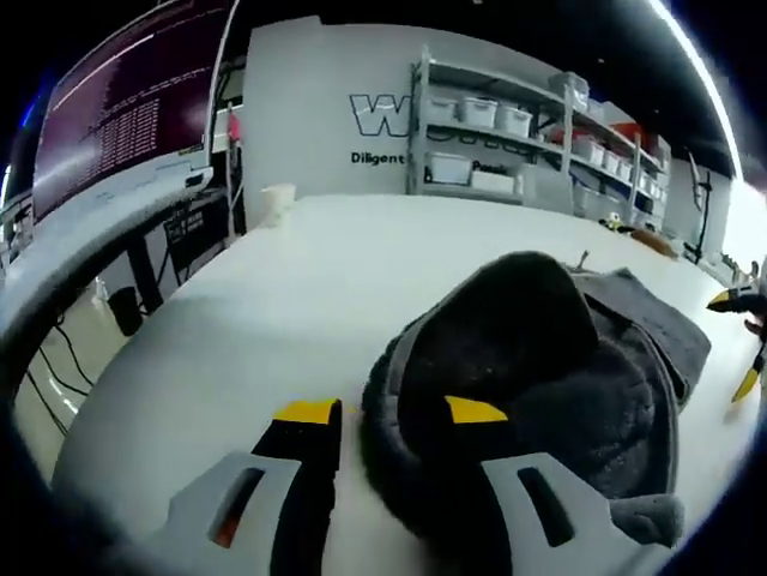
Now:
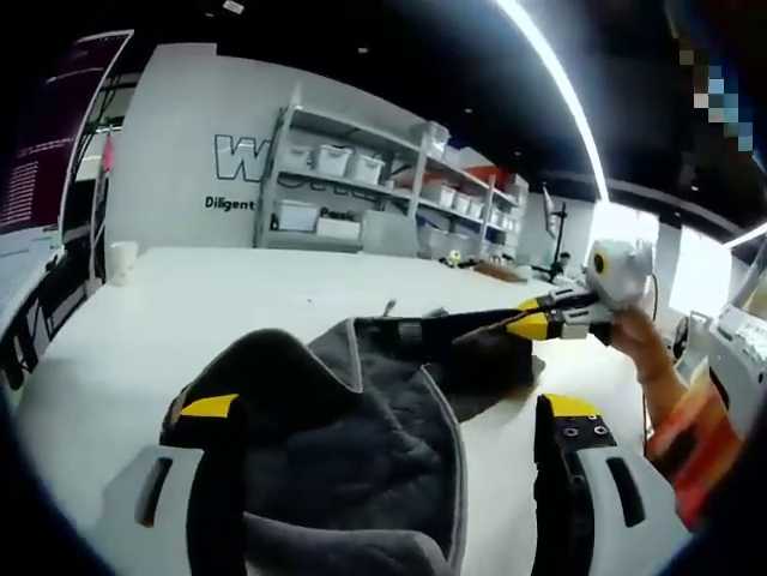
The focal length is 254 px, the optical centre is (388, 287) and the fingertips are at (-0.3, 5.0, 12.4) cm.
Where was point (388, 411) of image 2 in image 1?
[631, 362]
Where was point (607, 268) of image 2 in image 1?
out of view
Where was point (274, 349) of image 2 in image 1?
[539, 274]
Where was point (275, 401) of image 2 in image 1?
[521, 343]
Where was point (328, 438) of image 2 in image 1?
[574, 391]
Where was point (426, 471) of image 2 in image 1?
[642, 436]
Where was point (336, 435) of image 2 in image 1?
[582, 387]
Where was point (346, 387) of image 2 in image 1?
[595, 330]
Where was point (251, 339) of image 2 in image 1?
[512, 260]
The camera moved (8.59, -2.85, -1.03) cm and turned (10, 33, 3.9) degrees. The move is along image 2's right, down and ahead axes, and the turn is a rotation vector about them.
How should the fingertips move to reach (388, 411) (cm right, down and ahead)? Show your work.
Match in image 1: (631, 362)
Lens distortion: too large to triangulate
Depth by eye: about 18.1 cm
Right of the camera: about 0.0 cm
Down from the camera: about 9.6 cm
From the fingertips = (right, down, depth) - fingertips = (0.0, 9.6, 18.1) - (-0.3, 5.0, 12.4) = (0.3, 4.6, 5.7) cm
Between the fingers? no
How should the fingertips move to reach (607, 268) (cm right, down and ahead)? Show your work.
Match in image 1: out of view, so can't triangulate
Depth by eye: about 19.9 cm
Right of the camera: about 23.7 cm
Down from the camera: about -2.1 cm
From the fingertips = (right, down, depth) - fingertips = (23.7, -2.1, 19.9) - (-0.3, 5.0, 12.4) = (24.0, -7.1, 7.5) cm
Between the fingers? no
